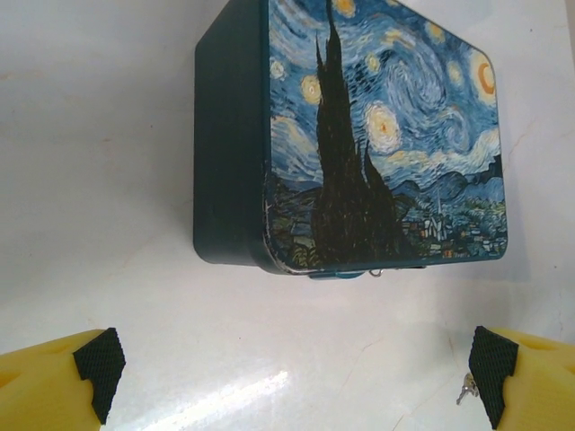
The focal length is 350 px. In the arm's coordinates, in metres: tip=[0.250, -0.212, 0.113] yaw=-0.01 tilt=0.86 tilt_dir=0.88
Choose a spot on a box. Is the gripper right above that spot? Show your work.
Box: at (348, 150)
Spot straight below the gripper: (179, 312)
Gap right in the picture ≈ 0.039 m
Gap up in the picture ≈ 0.066 m
Picture right, in the arm's axes = (cos(yaw), sin(yaw)) = (cos(-0.01), sin(-0.01)) = (1.000, -0.010)
Picture up, in the arm's axes = (-sin(yaw), cos(yaw)) = (0.010, 1.000)
Move = gap right × picture right + gap up × picture up = 0.039 × (1.000, -0.010) + 0.066 × (0.010, 1.000) = (0.040, 0.066) m
New position = tip + move = (0.250, -0.212) + (0.040, 0.066) = (0.290, -0.146) m
Distance to move = √(0.040² + 0.066²) = 0.077 m
Lined up (within 0.02 m)? 0.077 ≥ 0.02, so no
